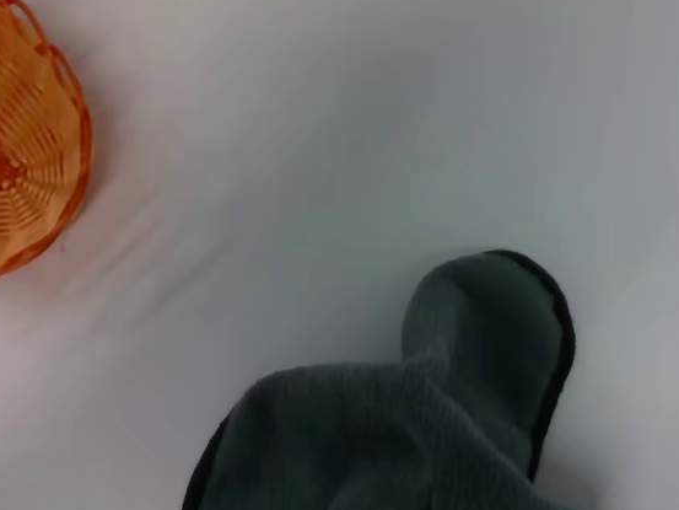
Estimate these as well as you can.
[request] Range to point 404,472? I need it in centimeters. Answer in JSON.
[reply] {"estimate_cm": 24.2}
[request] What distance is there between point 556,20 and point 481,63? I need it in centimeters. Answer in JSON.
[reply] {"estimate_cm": 3.8}
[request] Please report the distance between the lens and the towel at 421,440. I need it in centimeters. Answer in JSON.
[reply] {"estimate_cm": 23.6}
